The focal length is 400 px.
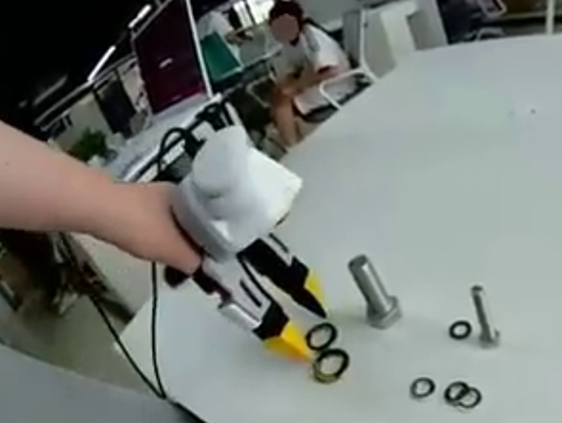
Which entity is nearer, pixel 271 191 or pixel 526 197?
pixel 271 191

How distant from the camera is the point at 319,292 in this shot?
0.379 metres

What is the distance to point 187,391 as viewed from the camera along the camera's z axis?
1.338 ft

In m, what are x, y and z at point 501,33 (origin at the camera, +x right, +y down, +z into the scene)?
(2.494, -2.306, 4.094)

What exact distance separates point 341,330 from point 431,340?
91 mm

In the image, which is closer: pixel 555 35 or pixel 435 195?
pixel 435 195

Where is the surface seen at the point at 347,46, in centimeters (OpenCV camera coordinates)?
(37.4, -109.6, 251.0)

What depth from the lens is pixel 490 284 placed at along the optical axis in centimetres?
31.2

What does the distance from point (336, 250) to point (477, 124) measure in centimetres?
32.1

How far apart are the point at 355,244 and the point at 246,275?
0.612 feet

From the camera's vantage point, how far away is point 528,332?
25.3cm

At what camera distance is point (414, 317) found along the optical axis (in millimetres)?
330

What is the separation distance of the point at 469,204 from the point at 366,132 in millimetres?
370

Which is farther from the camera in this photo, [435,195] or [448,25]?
[448,25]

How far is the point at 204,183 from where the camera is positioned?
0.830ft

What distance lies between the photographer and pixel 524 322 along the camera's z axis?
10.31 inches

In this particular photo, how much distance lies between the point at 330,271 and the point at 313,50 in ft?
7.043

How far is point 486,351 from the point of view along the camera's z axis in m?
0.262

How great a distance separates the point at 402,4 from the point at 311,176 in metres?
3.857

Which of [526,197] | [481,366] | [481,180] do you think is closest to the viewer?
[481,366]

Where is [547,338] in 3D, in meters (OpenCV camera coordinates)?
(0.193, 0.093, 0.239)

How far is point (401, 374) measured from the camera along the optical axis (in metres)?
0.288

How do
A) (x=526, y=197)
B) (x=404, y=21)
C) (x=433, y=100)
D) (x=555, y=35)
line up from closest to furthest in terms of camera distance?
(x=526, y=197) < (x=433, y=100) < (x=555, y=35) < (x=404, y=21)
